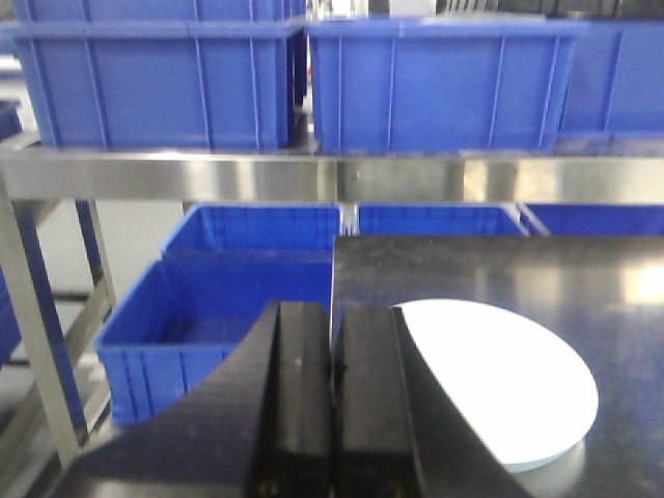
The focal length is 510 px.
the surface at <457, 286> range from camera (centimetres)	54.5
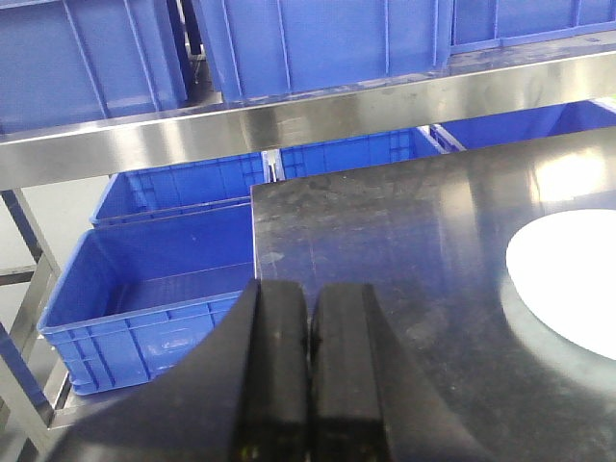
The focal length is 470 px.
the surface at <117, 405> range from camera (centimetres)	6.6
